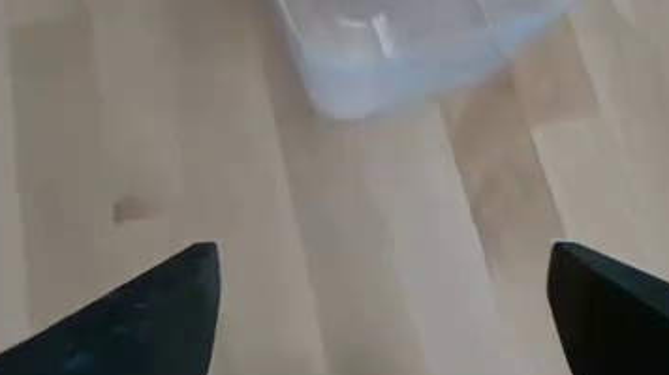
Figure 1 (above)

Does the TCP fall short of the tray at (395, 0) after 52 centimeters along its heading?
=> No
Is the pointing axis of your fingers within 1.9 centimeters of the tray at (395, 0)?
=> No
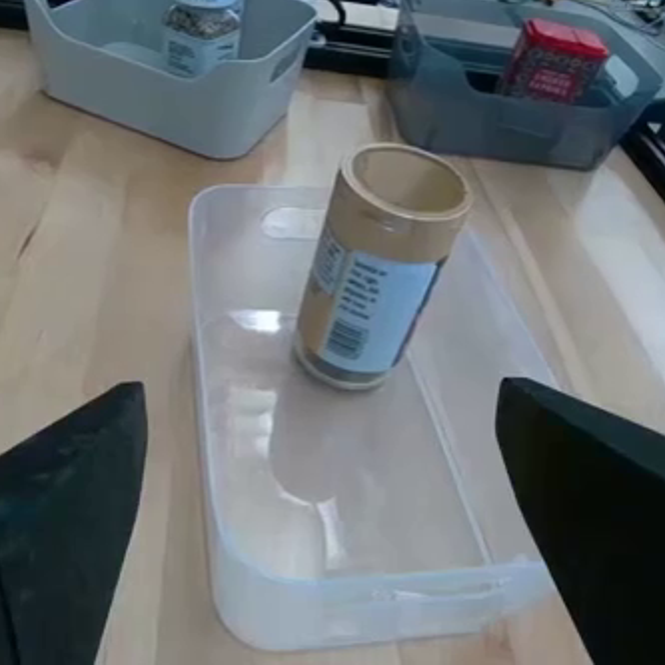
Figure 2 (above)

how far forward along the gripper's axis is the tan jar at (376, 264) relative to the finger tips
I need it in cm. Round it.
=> Roughly 17 centimeters
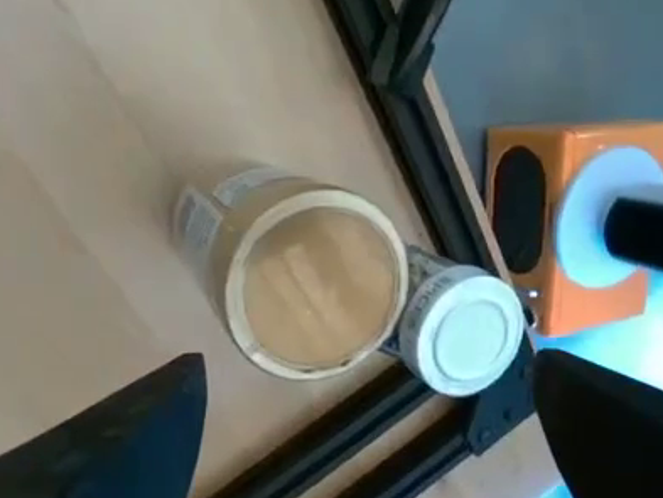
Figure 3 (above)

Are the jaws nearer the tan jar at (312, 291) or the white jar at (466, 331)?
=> The tan jar
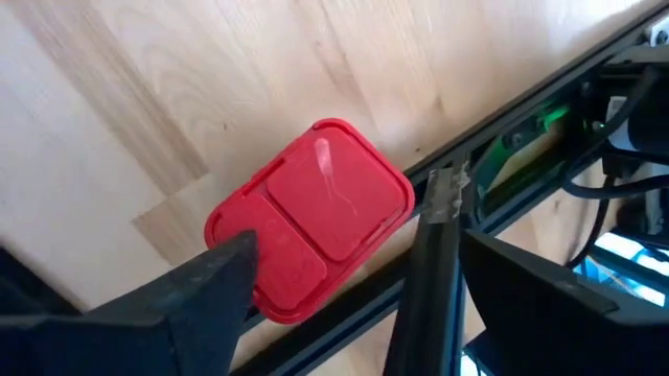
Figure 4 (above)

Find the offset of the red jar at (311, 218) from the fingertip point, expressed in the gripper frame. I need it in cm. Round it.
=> Left 2 centimeters, then up 0 centimeters, then forward 1 centimeter
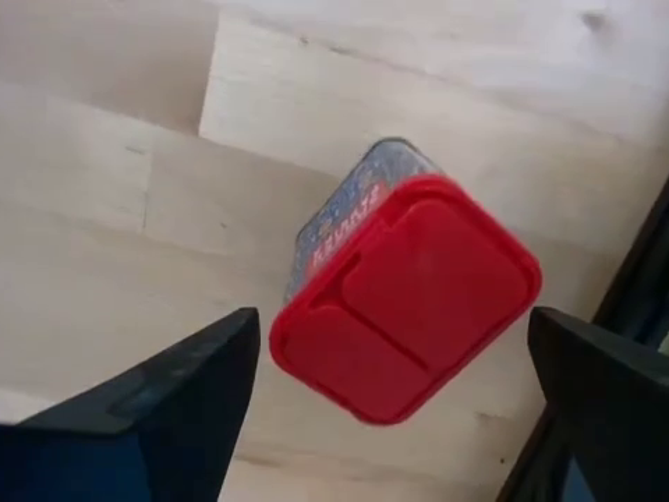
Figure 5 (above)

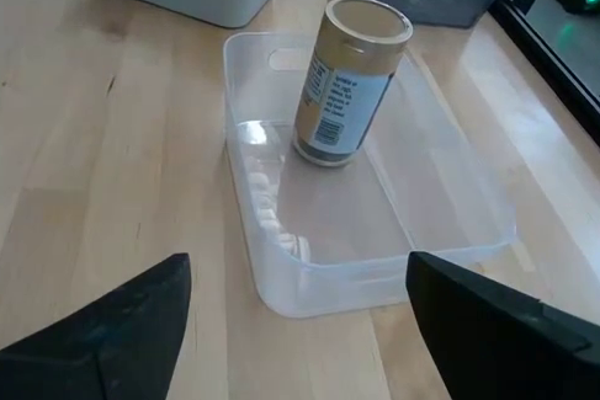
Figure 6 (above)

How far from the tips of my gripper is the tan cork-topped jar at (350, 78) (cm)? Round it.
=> Roughly 19 centimeters
